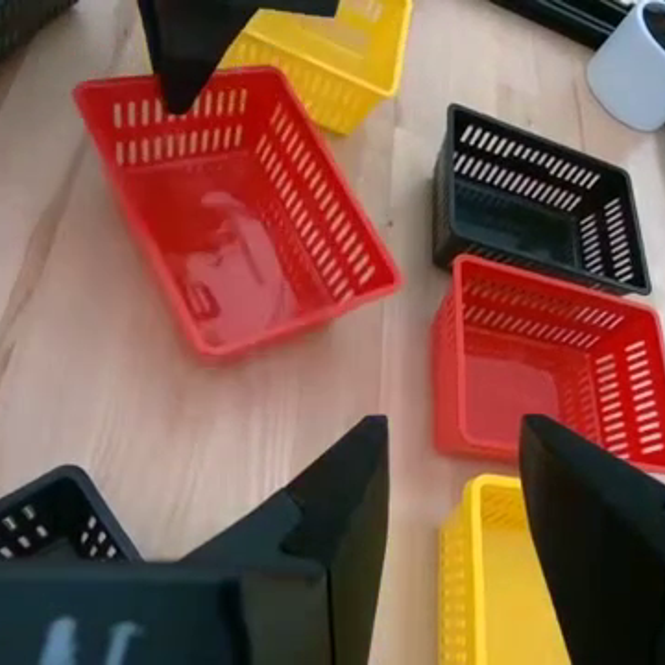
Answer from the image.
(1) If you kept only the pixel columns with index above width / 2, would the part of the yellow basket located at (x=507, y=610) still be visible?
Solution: yes
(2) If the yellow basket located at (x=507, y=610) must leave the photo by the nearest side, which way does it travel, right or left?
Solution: right
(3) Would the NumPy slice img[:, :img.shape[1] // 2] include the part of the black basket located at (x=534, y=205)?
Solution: no
